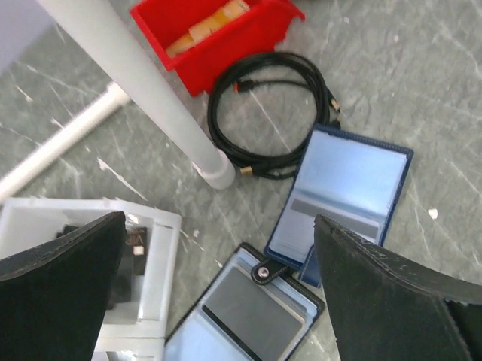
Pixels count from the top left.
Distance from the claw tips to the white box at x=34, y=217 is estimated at twelve inches.
